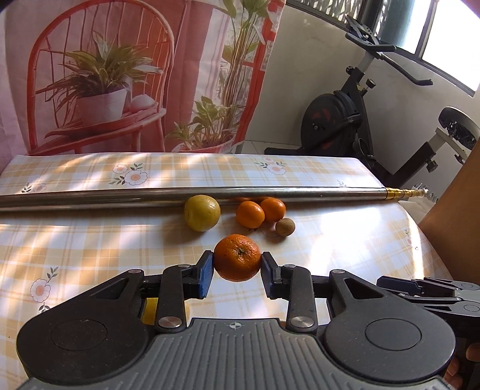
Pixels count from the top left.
Prompt: The yellow fruit at <202, 209> — how wide is it in reality?
1: 16.4 inches 2: 3.8 inches 3: 1.8 inches 4: 7.9 inches
Response: 3

Prompt: Which sits in front relative to the camera, the yellow fruit at <202, 209> or the exercise bike?
1: the exercise bike 2: the yellow fruit
Response: 2

